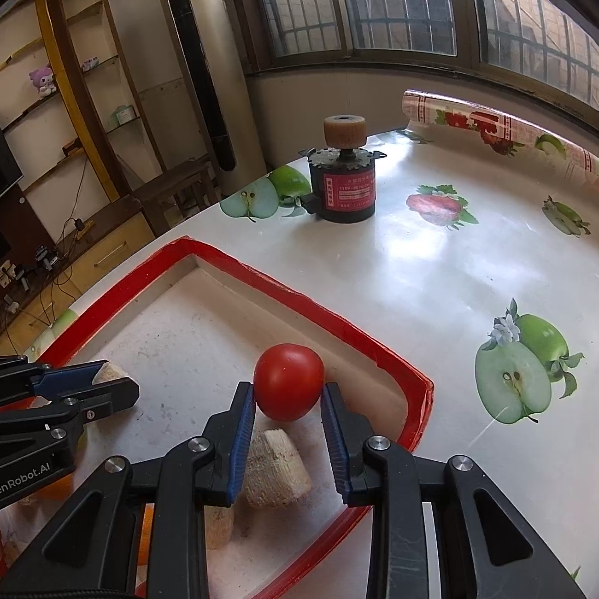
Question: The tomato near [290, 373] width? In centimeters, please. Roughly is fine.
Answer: Approx. 3 cm

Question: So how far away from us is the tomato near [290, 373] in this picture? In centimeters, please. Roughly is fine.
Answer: Approx. 11 cm

